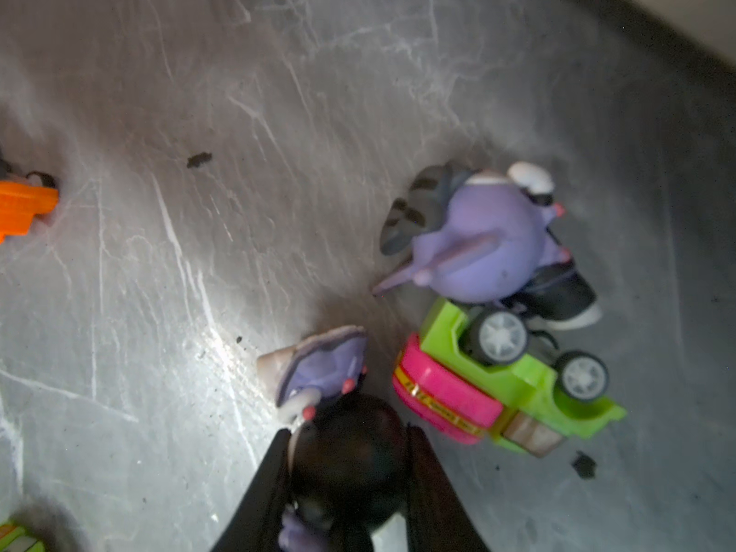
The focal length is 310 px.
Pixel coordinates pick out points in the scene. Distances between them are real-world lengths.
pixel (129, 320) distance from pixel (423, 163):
13 cm.
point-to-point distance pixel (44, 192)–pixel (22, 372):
7 cm.
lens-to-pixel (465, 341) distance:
8 cm.
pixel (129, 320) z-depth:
12 cm.
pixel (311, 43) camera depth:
11 cm.
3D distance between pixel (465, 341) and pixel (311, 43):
11 cm.
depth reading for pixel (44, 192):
11 cm.
